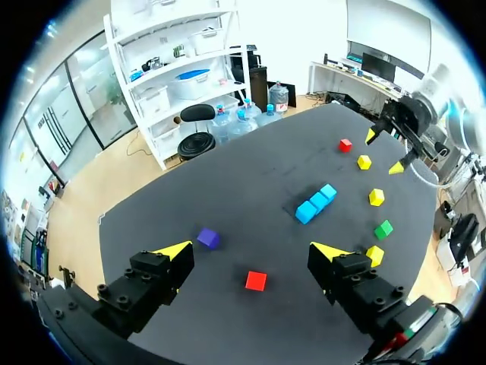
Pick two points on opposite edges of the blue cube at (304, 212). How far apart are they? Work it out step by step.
Physical size ≈ 4.0 cm
Opposite edges: (298, 219), (312, 205)
Apparent size = √((312 - 298)² + (219 - 205)²) = 20 px
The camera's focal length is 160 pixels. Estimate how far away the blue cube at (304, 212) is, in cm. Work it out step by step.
Distance = focal length × physical size / apparent size = 160 × 4.0 / 20 = 32.0 cm
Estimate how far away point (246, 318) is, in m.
0.204
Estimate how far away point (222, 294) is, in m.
0.235
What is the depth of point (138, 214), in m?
0.346
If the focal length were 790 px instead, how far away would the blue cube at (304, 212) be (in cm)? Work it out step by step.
Distance = focal length × physical size / apparent size = 790 × 4.0 / 20 = 158.0 cm
